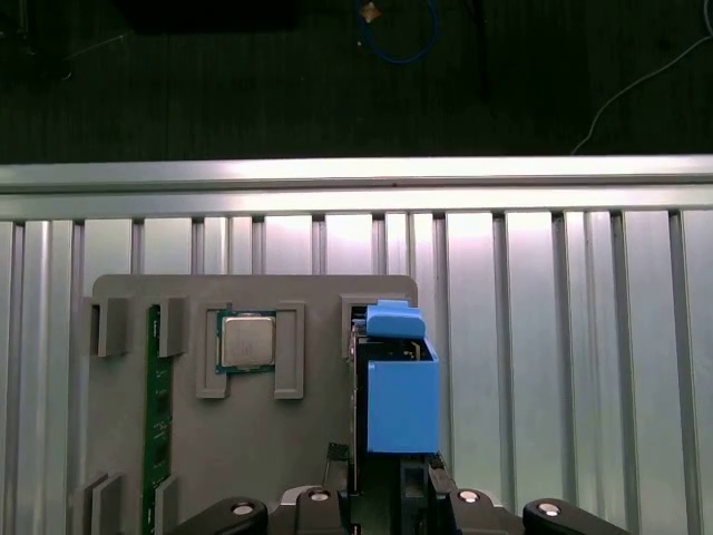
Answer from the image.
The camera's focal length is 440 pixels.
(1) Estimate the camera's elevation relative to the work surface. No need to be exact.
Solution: 0.29 meters
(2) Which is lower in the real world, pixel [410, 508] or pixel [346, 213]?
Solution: pixel [346, 213]
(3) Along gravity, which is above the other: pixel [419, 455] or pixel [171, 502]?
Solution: pixel [419, 455]
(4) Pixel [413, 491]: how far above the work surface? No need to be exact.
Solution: 0.16 meters
